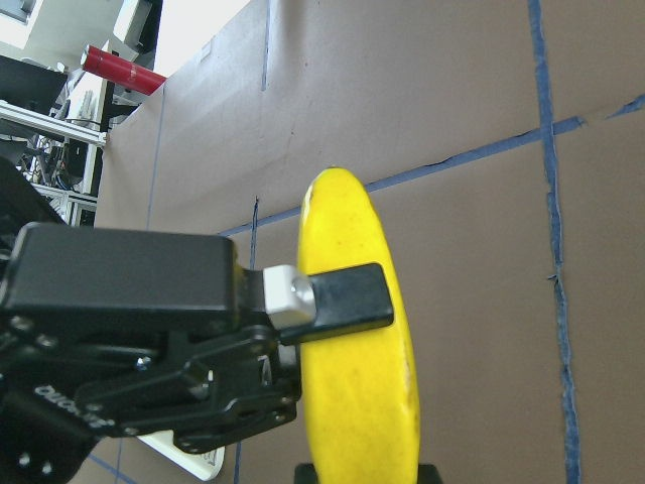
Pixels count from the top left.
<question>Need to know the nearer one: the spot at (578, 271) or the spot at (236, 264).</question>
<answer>the spot at (236, 264)</answer>
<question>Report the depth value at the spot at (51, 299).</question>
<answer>about 12 centimeters</answer>
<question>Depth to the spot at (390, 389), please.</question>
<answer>about 12 centimeters</answer>
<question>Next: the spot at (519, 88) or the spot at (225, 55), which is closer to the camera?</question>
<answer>the spot at (519, 88)</answer>
